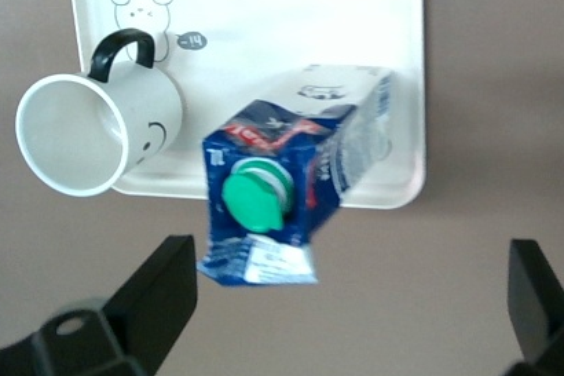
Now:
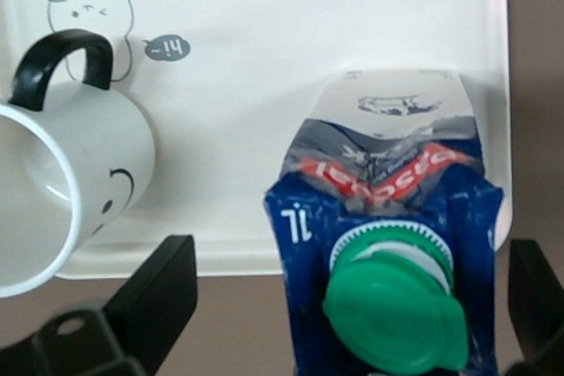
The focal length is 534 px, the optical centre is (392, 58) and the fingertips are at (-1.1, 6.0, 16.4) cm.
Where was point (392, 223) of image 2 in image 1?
[259, 159]
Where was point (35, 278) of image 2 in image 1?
[99, 187]
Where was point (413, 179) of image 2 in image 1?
[285, 139]
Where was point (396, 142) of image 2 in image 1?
[298, 120]
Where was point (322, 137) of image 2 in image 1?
[258, 111]
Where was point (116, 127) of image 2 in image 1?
[154, 94]
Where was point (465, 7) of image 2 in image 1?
[394, 23]
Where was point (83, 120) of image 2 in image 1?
[132, 89]
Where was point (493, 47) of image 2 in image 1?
[414, 52]
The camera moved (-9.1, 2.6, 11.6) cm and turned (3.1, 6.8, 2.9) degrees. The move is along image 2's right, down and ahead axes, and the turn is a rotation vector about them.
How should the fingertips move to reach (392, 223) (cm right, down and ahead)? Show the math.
In image 1: (259, 159)
Lens distortion: small
Corrected for the turn = (259, 159) rotated by (-3.1, -6.8, -2.9) degrees = (194, 202)
Disparity in x = 194 - 392 = -198 px
Pixels from centre = 194 - 392 = -198 px
Depth = (focal length · move right - pixels from centre · move ahead) / disparity = (534 · (-9.1) - (-198) · 11.6) / (-198) = (-4859.4 - (-2296.8)) / (-198) = -2562.6 / (-198) = 12.9 cm
Right of the camera = (x - centre x) · depth / focal length = (392 - 392) · 12.9 / 534 = 0.0 cm
Down from the camera = (y - centre y) · depth / focal length = (223 - 58) · 12.9 / 534 = 4.0 cm
From the fingertips = (right, down, depth) - fingertips = (0.0, 4.0, 12.9) - (-1.1, 6.0, 16.4) = (1.1, -2.0, -3.5) cm
Is that point where the fingertips would close? no
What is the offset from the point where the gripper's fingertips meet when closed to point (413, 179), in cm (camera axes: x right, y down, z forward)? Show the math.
In image 1: (285, 139)
Lens distortion: small
Corrected for the turn = (285, 139) rotated by (-3.1, -6.8, -2.9) degrees = (221, 179)
Disparity in x = 221 - 413 = -192 px
Pixels from centre = 221 - 392 = -171 px
Depth = (focal length · move right - pixels from centre · move ahead) / disparity = (534 · (-9.1) - (-171) · 11.6) / (-192) = (-4859.4 - (-1983.6)) / (-192) = -2875.8 / (-192) = 15.0 cm
Right of the camera = (x - centre x) · depth / focal length = (413 - 392) · 15.0 / 534 = 0.6 cm
Down from the camera = (y - centre y) · depth / focal length = (179 - 58) · 15.0 / 534 = 3.4 cm
From the fingertips = (right, down, depth) - fingertips = (0.6, 3.4, 15.0) - (-1.1, 6.0, 16.4) = (1.7, -2.6, -1.4) cm
Is that point where the fingertips would close? no
